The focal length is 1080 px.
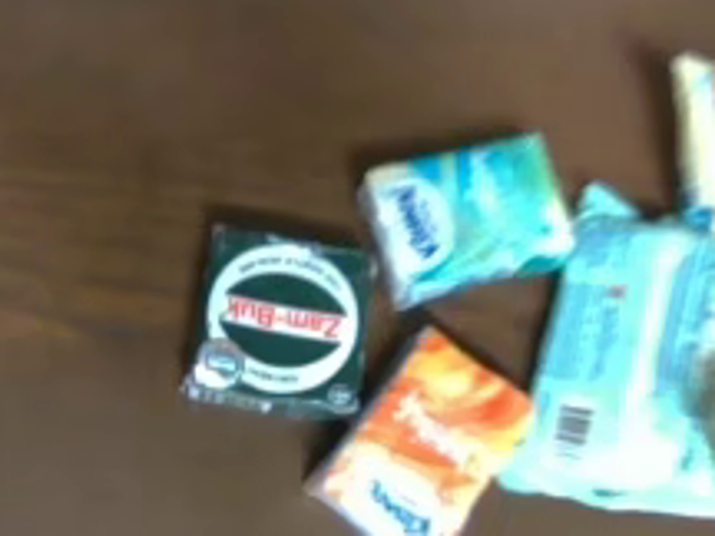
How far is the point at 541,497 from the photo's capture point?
1.375 feet

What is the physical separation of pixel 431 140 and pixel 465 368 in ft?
0.348

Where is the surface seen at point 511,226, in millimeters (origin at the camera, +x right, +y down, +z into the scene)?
(57, -15, 414)

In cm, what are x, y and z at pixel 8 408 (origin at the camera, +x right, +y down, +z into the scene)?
(-13.0, 5.2, 38.7)

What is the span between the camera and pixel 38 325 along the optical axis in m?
0.399

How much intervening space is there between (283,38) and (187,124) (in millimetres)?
57

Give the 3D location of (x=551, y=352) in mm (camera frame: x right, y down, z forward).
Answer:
(72, 32, 416)

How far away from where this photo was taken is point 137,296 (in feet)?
1.343

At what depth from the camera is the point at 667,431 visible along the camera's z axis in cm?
39.3

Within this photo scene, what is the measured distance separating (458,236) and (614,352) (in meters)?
0.071

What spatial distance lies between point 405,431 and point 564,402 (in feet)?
0.211

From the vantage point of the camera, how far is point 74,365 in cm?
39.7

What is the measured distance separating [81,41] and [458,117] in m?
0.160

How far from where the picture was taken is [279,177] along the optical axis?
43.5cm

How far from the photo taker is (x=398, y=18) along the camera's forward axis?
0.467m

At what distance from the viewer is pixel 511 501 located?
1.366ft

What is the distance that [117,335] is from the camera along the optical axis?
1.324 ft

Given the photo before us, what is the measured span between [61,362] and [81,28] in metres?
0.140
